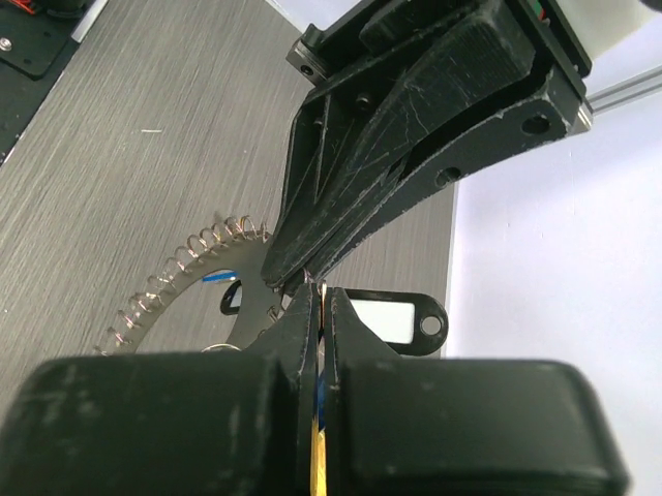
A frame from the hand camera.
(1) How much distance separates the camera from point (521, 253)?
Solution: Point (521, 253) sits about 76.7 centimetres away.
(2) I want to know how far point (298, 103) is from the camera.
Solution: 64.4 centimetres from the camera.
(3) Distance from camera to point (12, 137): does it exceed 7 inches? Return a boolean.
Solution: true
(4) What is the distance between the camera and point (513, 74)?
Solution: The camera is 11.1 centimetres from point (513, 74).
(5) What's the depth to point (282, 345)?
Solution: It's about 8.7 centimetres away.
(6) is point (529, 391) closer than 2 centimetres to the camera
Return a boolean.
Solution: false
